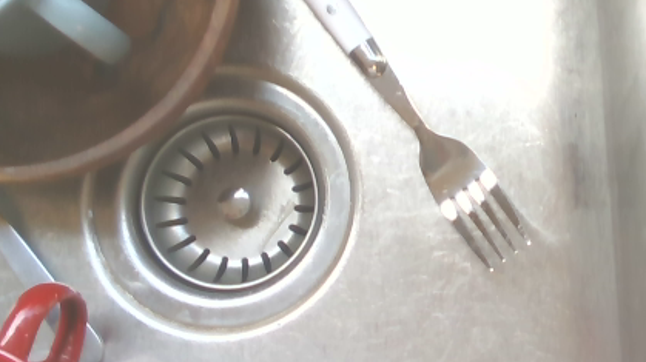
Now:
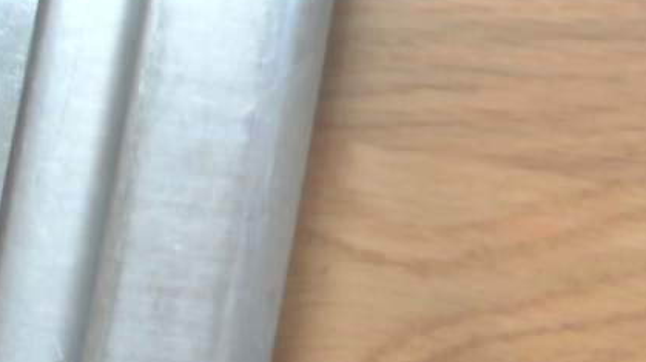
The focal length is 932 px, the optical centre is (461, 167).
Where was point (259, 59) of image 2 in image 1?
out of view
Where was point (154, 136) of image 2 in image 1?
out of view
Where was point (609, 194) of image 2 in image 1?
out of view
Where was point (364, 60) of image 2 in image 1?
out of view
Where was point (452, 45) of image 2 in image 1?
out of view
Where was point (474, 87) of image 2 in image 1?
out of view
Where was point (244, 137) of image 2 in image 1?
out of view
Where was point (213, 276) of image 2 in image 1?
out of view
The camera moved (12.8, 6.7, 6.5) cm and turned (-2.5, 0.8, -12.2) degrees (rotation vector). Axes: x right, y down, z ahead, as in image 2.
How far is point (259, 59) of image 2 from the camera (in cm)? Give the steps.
In image 1: out of view, so can't triangulate
Estimated depth ≈ 14.1 cm
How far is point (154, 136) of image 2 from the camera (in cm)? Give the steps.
In image 1: out of view, so can't triangulate
Estimated depth ≈ 14.0 cm
